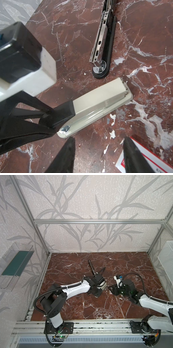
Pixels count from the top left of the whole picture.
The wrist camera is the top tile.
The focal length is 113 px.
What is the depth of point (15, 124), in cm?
12.1
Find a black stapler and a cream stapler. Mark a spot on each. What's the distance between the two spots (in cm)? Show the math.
Black stapler: pixel (106, 33), depth ≈ 24.0 cm
Cream stapler: pixel (101, 101), depth ≈ 16.2 cm
Offset across the image ≈ 12.0 cm
Depth offset = 24.0 - 16.2 = 7.8 cm
Distance = √(offset across the image² + depth offset²) = √(12.0² + 7.8²) = 14.3 cm
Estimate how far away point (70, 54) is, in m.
0.301
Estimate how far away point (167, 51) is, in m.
0.187
